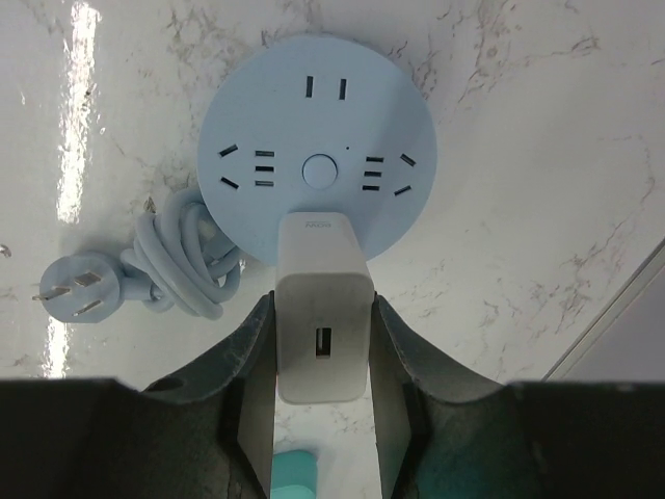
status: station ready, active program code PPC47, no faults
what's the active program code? PPC47
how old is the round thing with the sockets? can't tell from the photo
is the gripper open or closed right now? closed on a white block
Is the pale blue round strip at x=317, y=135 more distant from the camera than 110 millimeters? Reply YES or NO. YES
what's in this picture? a gripper's dark fingers are holding a white block-shaped adapter at a round power strip on a marbled surface, with a coiled cord and plug to the left and a bit of something teal at the bottom.
